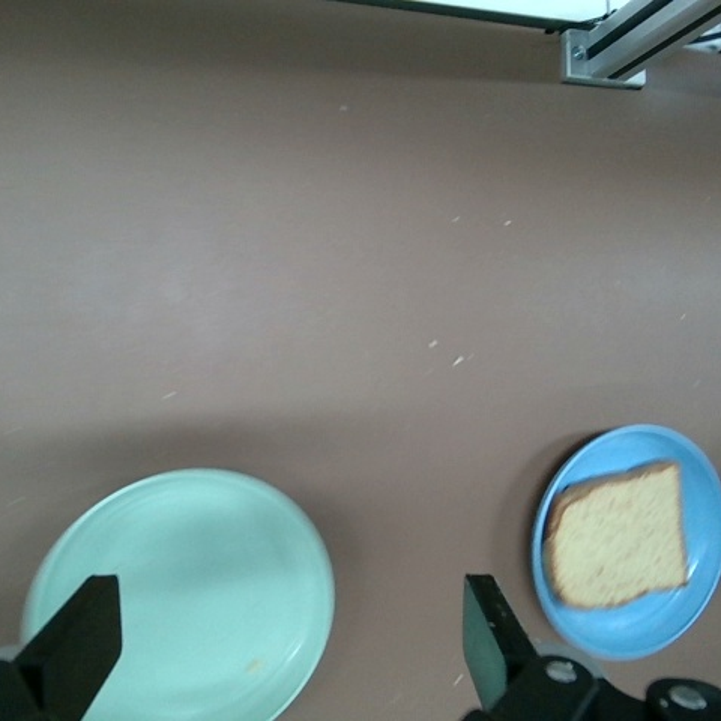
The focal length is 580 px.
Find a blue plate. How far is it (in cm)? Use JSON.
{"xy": [634, 630], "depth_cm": 50.6}
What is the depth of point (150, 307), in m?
0.405
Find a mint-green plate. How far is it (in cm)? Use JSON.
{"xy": [221, 564], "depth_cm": 41.6}
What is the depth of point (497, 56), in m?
0.474
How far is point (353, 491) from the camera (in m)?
0.450
